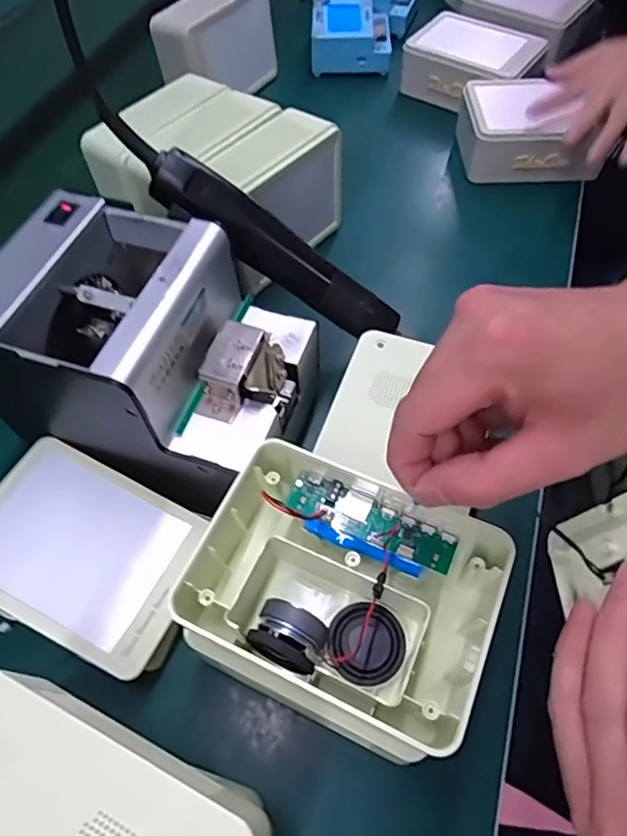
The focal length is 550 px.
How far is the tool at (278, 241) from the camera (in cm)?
39.2
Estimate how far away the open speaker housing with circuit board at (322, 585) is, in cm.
28.0
